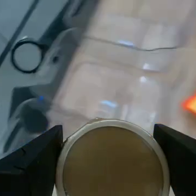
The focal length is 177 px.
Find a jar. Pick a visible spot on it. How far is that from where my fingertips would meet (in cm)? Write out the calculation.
Where the fingertips would meet: at (107, 130), depth ≈ 11.0 cm
Jar: at (111, 158), depth ≈ 9.1 cm
Forward = object depth − fingertip depth = 9.1 − 11.0 = -1.9 cm
Right of the fingertips ≈ 0.1 cm
Down from the fingertips ≈ 1.1 cm
Total distance = √(forward² + right² + down²) = √((-1.9)² + 0.1² + 1.1²) = 2.2 cm
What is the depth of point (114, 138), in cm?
9.2
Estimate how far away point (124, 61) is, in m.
0.440
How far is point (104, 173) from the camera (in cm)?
9.0
